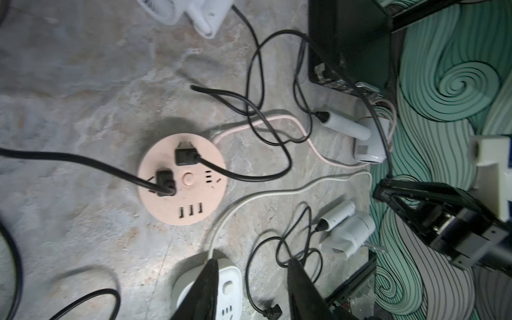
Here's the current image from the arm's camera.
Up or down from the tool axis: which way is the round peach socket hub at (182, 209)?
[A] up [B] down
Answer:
B
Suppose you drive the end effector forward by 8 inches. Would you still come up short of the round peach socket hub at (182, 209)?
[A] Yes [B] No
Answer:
B
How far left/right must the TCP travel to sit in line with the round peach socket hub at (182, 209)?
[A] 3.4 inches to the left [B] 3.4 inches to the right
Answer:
A
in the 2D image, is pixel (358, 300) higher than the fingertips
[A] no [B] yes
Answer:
A
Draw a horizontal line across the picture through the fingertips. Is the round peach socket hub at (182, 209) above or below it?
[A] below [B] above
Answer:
B
